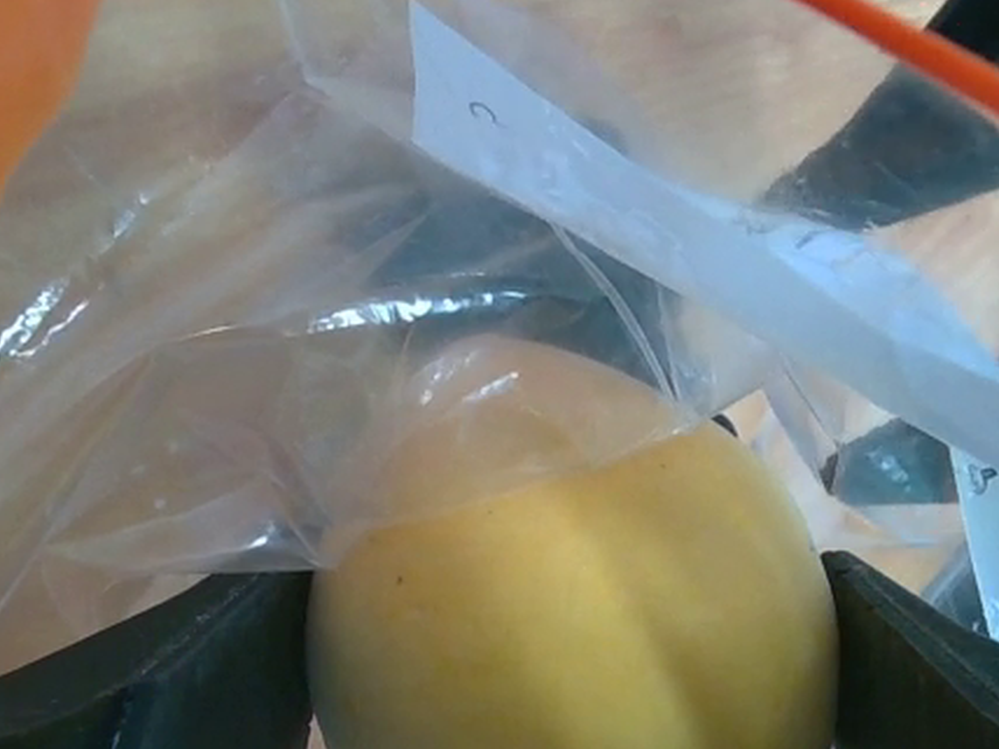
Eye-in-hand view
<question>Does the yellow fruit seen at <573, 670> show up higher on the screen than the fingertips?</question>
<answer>No.</answer>
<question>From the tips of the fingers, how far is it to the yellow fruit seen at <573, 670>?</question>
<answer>Looks like 1.9 inches.</answer>
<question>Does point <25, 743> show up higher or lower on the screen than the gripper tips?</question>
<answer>Point <25, 743> is lower in the picture.</answer>
